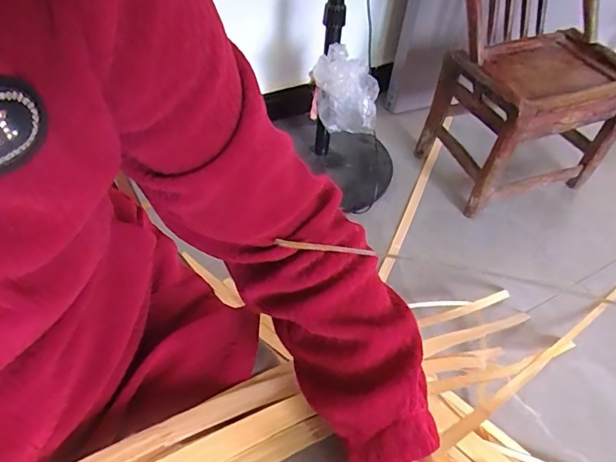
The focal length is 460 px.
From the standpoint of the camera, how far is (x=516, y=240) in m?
1.137

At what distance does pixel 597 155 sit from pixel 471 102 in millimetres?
371

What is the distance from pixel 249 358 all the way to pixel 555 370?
2.499 ft

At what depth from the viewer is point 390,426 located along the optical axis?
0.273 meters

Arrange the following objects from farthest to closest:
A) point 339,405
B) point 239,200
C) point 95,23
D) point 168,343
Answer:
point 168,343 > point 339,405 > point 239,200 > point 95,23

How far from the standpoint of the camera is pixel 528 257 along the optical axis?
3.716 feet

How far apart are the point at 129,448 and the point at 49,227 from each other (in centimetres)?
16.0

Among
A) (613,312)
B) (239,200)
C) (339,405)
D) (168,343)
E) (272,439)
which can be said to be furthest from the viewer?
(613,312)

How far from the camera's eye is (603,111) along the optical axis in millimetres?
1008

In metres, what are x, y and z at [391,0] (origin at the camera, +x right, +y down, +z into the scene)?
(0.237, -0.650, 1.299)

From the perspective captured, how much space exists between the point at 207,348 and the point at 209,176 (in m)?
0.172

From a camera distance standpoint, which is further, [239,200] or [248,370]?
[248,370]

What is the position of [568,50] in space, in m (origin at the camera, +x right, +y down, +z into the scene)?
(0.642, -0.444, 1.133)

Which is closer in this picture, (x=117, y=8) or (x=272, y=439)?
(x=117, y=8)

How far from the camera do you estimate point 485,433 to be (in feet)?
2.483

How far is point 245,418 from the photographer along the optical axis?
0.323m

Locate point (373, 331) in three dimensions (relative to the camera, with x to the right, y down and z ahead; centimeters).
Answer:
(4.2, 6.6, 29.9)

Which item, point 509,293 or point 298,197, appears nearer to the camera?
point 298,197

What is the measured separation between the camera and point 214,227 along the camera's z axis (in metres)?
0.286

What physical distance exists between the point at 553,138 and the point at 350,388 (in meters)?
1.095

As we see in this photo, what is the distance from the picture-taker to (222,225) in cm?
28.2

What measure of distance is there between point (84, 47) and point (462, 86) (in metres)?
1.049

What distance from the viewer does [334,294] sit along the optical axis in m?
0.311
